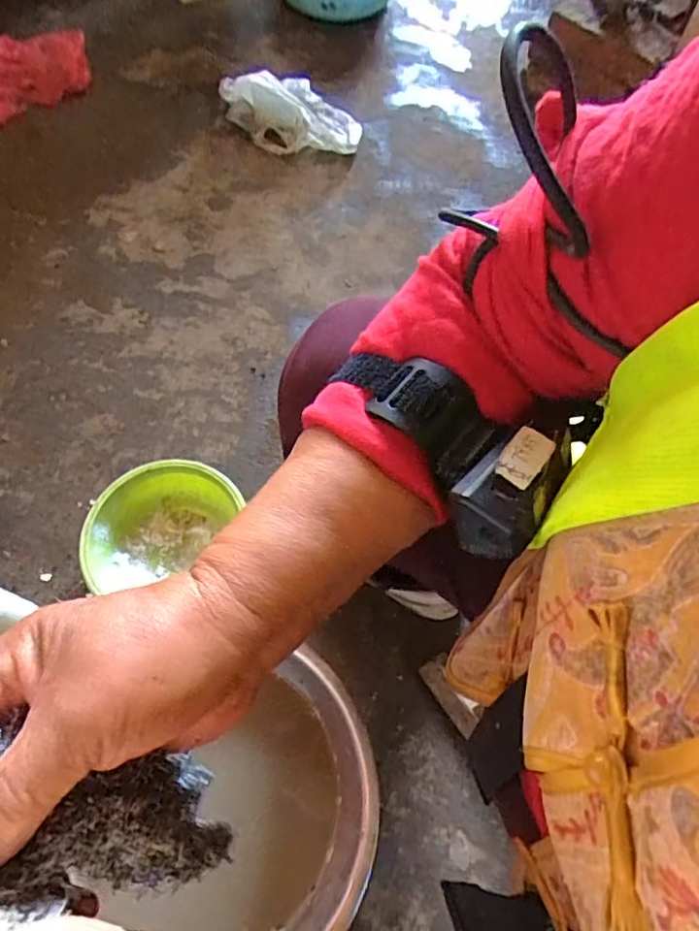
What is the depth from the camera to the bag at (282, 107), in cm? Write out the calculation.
Edges: (219, 96), (360, 124)
Actual size across the line of sight ≈ 26.4 cm
Apparent size = √((360 - 219)² + (124 - 96)²) = 144 px
Focal length ≈ 570 px
Distance from the camera = focal length · actual size / apparent size = 570 · 26.4 / 144 = 104.5 cm
